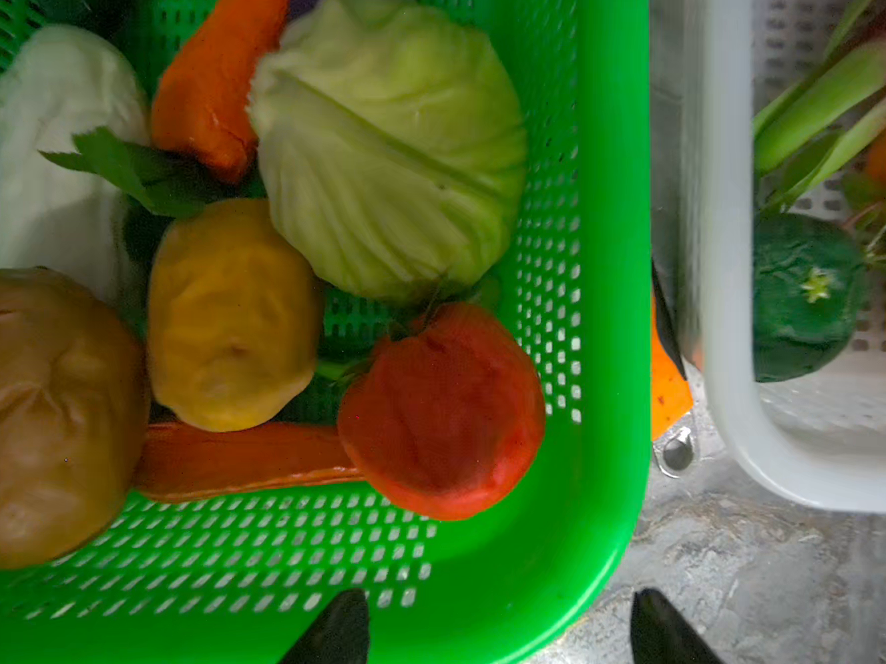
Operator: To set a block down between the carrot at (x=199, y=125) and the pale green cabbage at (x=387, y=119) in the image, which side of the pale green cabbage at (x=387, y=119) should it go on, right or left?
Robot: left
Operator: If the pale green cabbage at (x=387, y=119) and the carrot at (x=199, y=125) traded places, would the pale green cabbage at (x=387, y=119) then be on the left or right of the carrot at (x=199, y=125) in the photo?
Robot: left
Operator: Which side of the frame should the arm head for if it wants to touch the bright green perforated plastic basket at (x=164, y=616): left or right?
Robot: left
